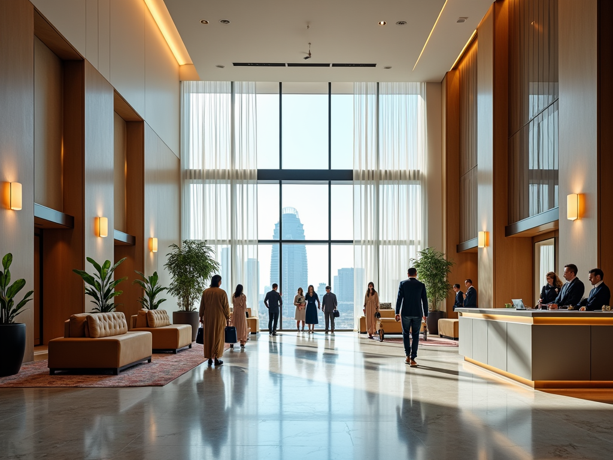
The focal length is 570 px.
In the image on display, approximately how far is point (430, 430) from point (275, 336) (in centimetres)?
1181

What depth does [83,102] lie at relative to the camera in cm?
1110

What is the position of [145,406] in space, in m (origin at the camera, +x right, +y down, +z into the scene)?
(-1.61, 1.77, 5.71)

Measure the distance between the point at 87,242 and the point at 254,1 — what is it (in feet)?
21.4

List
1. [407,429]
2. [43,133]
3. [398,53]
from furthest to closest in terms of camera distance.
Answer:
[398,53] > [43,133] > [407,429]

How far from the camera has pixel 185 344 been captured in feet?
40.1

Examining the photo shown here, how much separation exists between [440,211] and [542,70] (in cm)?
780

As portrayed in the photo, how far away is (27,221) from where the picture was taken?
29.5 feet

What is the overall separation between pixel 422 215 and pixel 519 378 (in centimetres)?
1204

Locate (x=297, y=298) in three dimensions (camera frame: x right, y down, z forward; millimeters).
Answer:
(-298, 2202, 18328)

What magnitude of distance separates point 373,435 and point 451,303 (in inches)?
547

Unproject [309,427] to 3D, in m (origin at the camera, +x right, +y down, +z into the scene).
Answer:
(0.03, 1.66, 4.78)

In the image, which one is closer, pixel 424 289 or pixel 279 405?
pixel 279 405

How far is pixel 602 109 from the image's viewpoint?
8641 mm

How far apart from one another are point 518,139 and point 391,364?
21.6ft

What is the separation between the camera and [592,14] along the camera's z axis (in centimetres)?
880

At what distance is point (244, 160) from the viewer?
63.4 ft

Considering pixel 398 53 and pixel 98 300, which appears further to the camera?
pixel 398 53

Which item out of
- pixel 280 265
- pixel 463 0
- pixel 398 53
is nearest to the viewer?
pixel 463 0

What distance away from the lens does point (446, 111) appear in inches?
724

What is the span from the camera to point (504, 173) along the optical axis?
13703 mm

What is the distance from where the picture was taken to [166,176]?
17281 millimetres

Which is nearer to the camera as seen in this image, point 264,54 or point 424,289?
point 424,289
